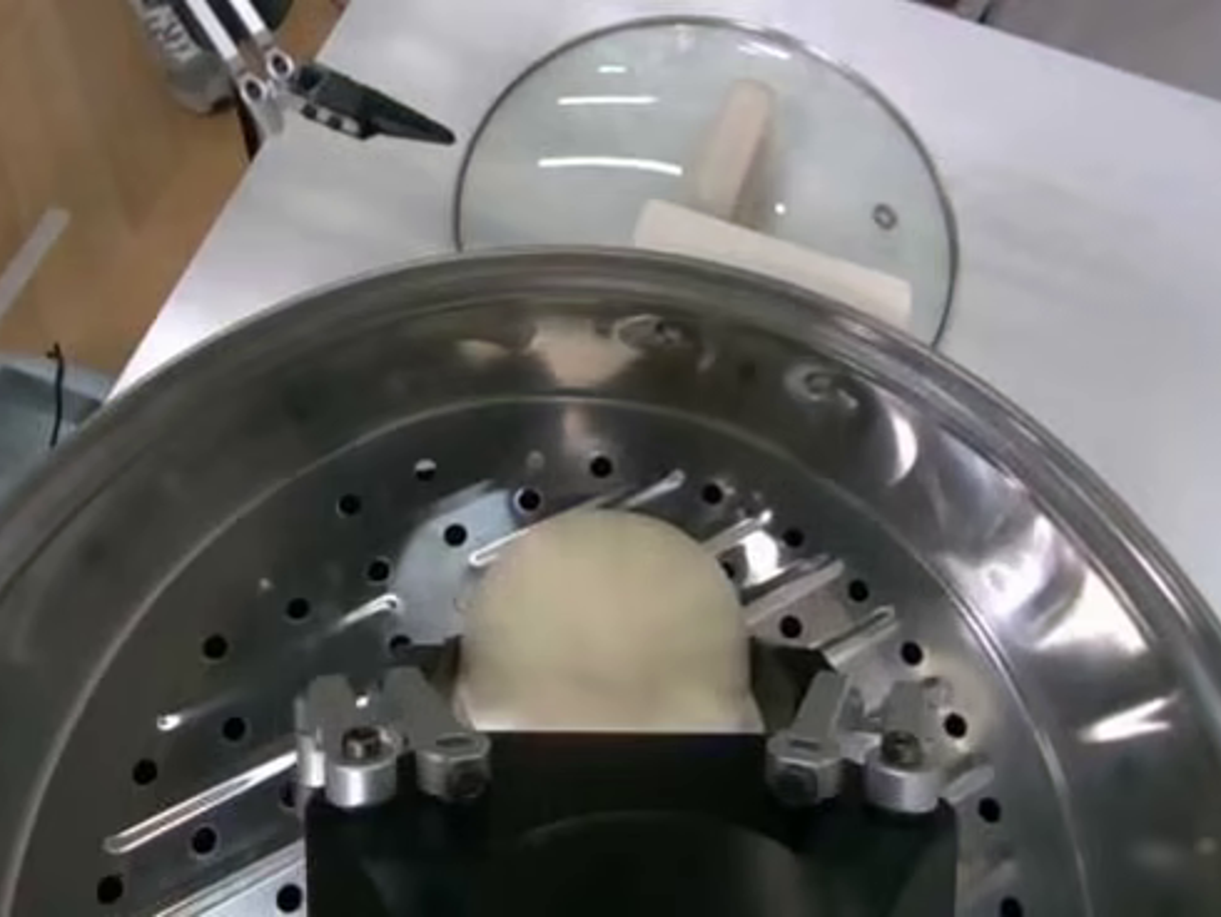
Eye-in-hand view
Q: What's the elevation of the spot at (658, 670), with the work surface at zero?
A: approximately 191 mm
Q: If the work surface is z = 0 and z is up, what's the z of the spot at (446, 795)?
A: approximately 254 mm
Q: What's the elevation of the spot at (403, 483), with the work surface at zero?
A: approximately 149 mm
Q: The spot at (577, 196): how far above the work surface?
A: approximately 0 mm
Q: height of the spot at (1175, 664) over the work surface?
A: approximately 213 mm
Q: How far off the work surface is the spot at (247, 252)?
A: approximately 0 mm
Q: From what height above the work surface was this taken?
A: approximately 384 mm
